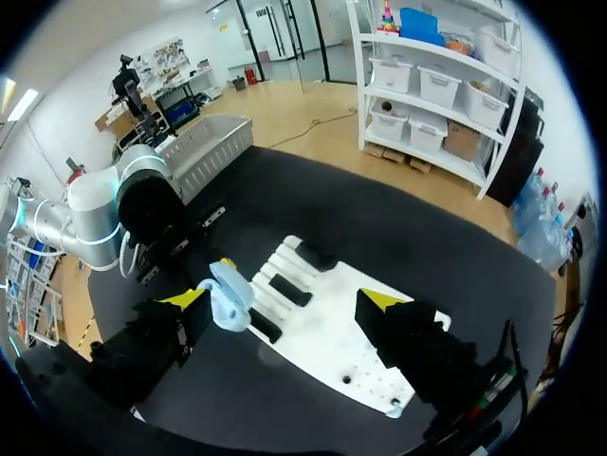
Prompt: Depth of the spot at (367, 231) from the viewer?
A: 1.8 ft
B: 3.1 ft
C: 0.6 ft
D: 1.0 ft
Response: D: 1.0 ft

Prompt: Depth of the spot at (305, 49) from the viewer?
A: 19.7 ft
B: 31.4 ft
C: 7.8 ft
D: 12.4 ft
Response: C: 7.8 ft

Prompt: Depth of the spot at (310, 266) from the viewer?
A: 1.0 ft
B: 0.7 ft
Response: A: 1.0 ft

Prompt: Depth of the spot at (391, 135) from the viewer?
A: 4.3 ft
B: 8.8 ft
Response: A: 4.3 ft

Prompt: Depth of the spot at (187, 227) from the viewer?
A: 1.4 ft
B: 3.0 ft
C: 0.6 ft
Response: C: 0.6 ft

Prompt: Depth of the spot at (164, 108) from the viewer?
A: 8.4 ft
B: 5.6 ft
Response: A: 8.4 ft

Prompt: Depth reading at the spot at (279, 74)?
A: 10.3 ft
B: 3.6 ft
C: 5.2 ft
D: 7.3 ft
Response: A: 10.3 ft

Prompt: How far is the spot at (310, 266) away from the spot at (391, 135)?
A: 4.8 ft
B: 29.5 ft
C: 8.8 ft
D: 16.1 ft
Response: A: 4.8 ft

